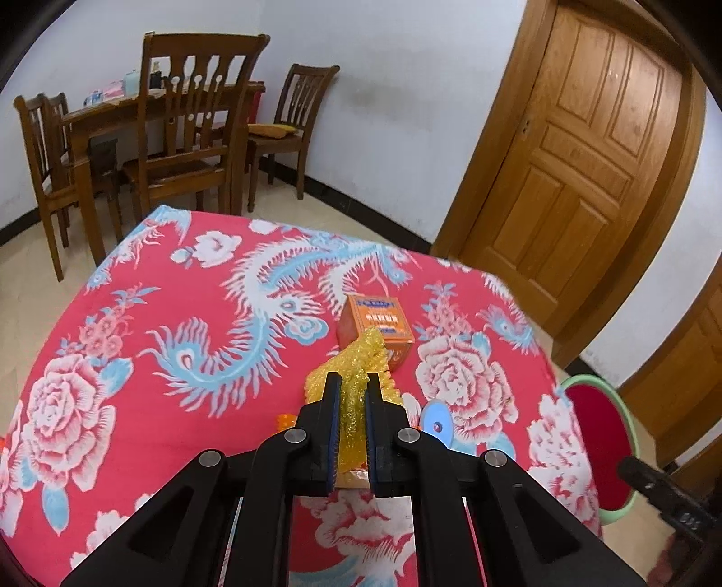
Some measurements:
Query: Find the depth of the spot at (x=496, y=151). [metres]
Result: Approximately 1.04 metres
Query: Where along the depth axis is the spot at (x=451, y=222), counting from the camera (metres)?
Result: Approximately 1.28 metres
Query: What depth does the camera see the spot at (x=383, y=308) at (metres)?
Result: Approximately 0.22 metres
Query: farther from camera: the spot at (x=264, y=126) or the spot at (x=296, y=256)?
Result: The spot at (x=264, y=126)
